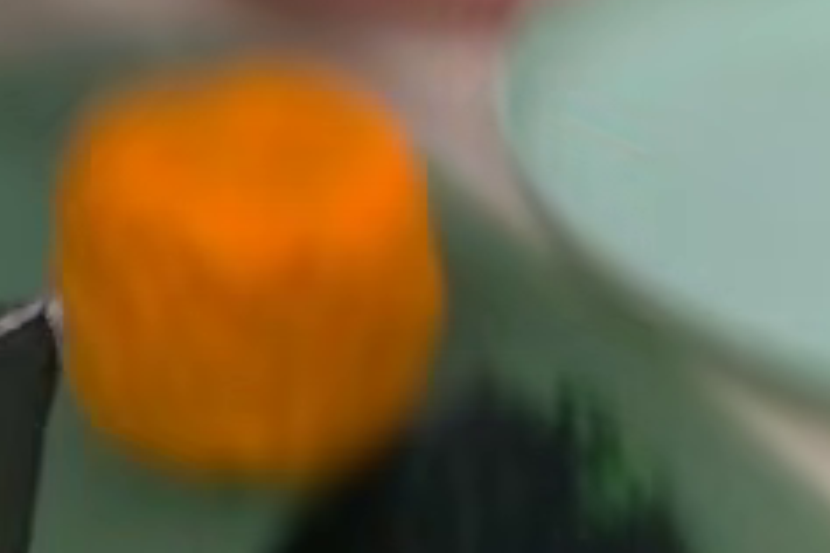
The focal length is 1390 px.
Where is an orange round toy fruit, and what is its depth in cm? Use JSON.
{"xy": [243, 215], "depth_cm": 21.3}
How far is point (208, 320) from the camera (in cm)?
21.3
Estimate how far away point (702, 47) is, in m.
0.375
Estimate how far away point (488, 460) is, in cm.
17.2
